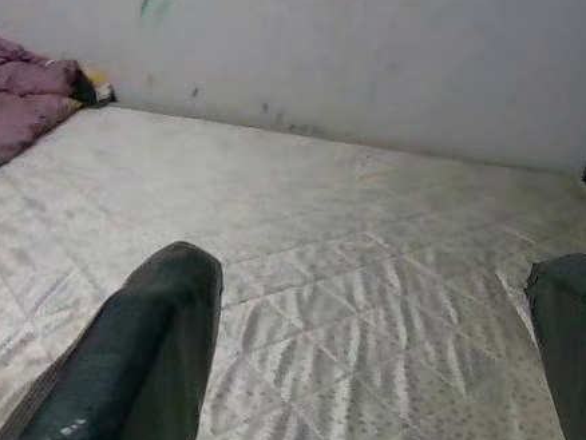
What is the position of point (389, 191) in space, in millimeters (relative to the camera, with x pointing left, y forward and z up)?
(-211, 1176, 60)

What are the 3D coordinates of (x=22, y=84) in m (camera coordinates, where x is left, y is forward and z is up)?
(0.648, 1.383, 0.323)

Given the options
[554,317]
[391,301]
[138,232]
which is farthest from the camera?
[138,232]

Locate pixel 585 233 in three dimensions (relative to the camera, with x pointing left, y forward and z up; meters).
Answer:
(-0.603, 1.082, -0.027)

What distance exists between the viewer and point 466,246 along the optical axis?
98.7 centimetres

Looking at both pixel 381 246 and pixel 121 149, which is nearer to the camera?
pixel 381 246

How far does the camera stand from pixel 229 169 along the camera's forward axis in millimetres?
1196

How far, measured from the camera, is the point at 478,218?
1095 mm

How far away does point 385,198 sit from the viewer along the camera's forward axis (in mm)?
1140

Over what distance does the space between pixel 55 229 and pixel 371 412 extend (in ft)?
1.961

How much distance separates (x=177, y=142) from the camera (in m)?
1.311

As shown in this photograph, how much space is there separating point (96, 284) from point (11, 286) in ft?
0.358

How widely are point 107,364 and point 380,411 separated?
0.606 m

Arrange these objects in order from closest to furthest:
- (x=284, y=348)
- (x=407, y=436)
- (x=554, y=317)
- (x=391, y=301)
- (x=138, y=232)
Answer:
1. (x=554, y=317)
2. (x=407, y=436)
3. (x=284, y=348)
4. (x=391, y=301)
5. (x=138, y=232)

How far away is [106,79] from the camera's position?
1481mm

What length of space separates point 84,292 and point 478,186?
0.877m

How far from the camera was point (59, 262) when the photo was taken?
32.87 inches

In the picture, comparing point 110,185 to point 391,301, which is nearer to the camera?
point 391,301

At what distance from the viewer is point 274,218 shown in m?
1.014

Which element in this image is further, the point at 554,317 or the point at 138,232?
the point at 138,232

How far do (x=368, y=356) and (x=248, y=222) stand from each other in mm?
384

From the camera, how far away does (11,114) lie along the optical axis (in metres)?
1.256

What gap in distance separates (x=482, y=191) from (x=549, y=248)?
0.250 metres
